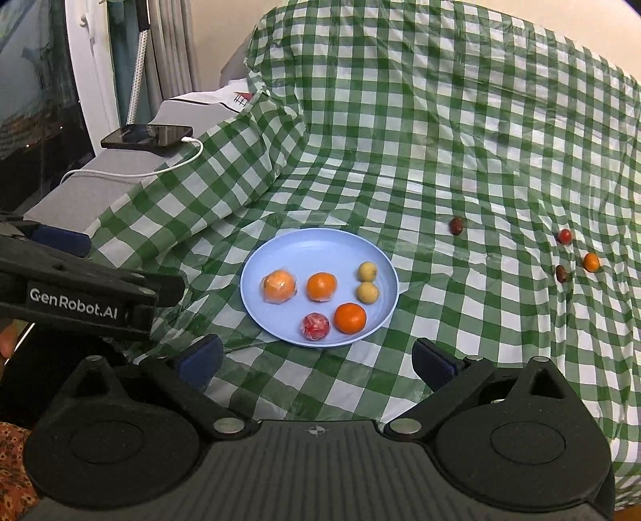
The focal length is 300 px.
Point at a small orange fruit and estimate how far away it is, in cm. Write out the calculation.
Position in the image: (350, 317)
Edges: (333, 318), (366, 318)
Apparent span = 366 - 333 = 33 px
Real span ≈ 3.7 cm
Depth = focal length · real span / apparent span = 300 · 3.7 / 33 = 33.6 cm
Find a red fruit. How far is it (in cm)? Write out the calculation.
Position in the image: (317, 326)
Edges: (302, 326), (330, 326)
Apparent span = 330 - 302 = 28 px
Real span ≈ 3.1 cm
Depth = focal length · real span / apparent span = 300 · 3.1 / 28 = 33.2 cm
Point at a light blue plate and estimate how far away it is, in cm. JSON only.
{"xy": [305, 252], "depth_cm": 43.4}
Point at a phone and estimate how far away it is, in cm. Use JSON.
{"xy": [152, 138], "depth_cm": 37.9}
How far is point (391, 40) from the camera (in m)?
0.530
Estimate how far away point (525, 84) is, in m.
0.470
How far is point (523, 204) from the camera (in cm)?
52.4
